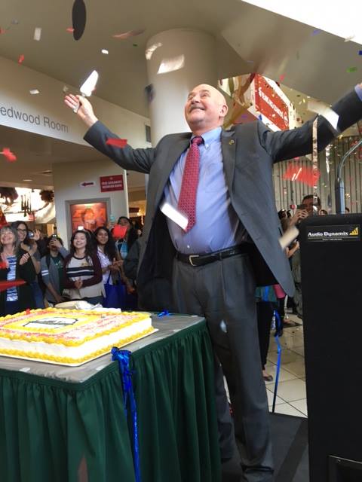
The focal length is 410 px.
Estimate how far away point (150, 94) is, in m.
4.355
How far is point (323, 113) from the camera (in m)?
1.515
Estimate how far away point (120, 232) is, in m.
5.641
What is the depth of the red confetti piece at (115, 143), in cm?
195.7
